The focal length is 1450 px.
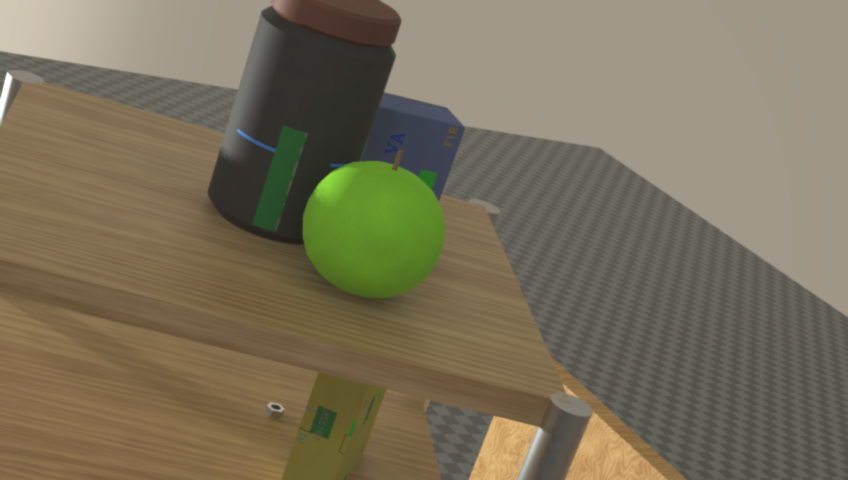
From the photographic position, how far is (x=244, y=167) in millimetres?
733

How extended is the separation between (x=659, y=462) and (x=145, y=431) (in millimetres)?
451

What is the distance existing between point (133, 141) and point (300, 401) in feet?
0.628

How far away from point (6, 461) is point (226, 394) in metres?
0.169

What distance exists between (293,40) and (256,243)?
105 millimetres

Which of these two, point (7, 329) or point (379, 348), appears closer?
point (379, 348)

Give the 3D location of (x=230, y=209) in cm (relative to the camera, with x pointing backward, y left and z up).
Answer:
(-74.1, 9.9, 1.6)

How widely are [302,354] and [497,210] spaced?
29.8cm

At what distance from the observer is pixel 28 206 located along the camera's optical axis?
26.87 inches

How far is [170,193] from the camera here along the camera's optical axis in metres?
0.760

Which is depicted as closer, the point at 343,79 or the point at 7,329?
the point at 343,79

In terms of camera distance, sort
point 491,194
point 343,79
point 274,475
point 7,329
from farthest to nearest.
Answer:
1. point 491,194
2. point 7,329
3. point 274,475
4. point 343,79

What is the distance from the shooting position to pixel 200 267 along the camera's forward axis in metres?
0.683

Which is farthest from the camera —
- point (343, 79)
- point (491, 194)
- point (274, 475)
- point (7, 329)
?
point (491, 194)

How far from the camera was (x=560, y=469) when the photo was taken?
26.76 inches

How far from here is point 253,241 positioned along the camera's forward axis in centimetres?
73.6

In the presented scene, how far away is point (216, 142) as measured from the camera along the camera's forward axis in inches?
33.99

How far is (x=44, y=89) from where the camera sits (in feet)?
2.784

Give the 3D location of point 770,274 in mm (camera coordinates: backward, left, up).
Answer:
(-5984, -1432, -143)

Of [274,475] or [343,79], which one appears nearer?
[343,79]

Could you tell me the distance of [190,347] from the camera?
2.970 ft

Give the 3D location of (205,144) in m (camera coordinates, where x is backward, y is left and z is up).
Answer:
(-0.853, 0.129, 0.056)

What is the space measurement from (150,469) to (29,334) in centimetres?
14.3
